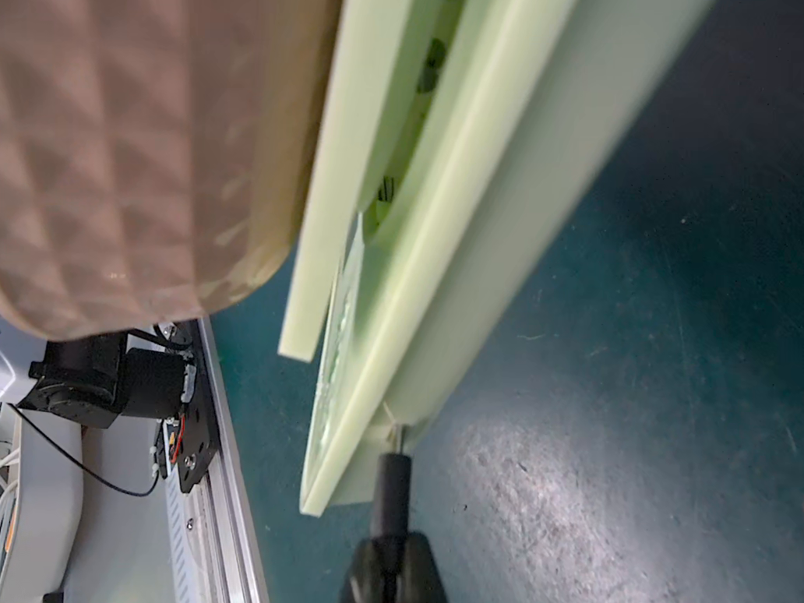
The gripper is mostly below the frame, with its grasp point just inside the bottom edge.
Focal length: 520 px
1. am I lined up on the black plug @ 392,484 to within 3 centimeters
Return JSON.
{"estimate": true}
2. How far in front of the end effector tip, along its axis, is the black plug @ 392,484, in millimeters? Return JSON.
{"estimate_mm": 7}
